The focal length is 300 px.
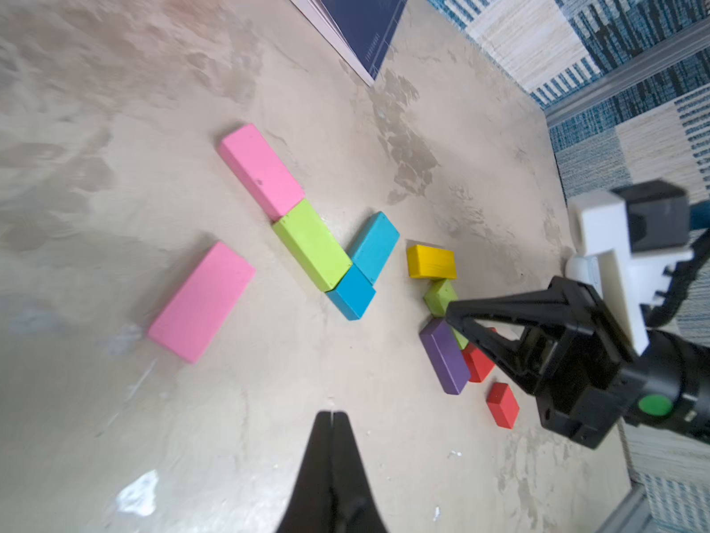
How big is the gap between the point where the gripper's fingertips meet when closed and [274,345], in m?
0.105

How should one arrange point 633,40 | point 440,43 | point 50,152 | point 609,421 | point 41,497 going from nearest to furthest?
point 41,497
point 50,152
point 609,421
point 440,43
point 633,40

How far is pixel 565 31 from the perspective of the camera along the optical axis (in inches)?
21.77

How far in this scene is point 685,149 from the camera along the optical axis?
0.577 metres

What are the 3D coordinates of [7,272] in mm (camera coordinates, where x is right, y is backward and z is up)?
(-153, -120, -3)

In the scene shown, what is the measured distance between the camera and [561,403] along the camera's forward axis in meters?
0.209

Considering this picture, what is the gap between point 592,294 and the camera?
0.776 ft

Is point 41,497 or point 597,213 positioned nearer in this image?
point 41,497

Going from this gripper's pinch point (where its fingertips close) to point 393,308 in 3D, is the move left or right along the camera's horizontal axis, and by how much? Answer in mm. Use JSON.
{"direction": "right", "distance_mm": 39}

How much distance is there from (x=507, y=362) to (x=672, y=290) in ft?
0.337

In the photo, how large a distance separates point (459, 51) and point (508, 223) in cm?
26.8

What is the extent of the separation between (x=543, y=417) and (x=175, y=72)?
0.328 m

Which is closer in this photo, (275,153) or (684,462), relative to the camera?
(275,153)

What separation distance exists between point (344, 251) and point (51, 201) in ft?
0.543

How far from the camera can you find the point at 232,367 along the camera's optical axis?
17.2cm

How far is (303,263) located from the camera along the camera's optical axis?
0.691 feet

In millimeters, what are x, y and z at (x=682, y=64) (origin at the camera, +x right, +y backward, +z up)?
(602, -583, 349)

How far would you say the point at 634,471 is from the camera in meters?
0.587

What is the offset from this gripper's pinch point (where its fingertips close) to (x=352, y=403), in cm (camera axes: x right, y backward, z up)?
(0.3, -12.2, -4.5)

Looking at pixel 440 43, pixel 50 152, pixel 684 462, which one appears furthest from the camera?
pixel 684 462

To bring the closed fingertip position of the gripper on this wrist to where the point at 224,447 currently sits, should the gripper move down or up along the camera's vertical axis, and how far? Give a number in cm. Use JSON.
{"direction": "down", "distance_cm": 4.5}

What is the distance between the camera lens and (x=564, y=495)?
393 millimetres

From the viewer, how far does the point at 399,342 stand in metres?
0.261

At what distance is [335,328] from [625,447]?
2.244ft

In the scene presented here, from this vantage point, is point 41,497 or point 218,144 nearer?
point 41,497

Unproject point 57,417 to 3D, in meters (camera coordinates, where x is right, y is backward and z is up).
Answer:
(-0.130, -0.123, -0.062)

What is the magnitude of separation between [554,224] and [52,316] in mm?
686
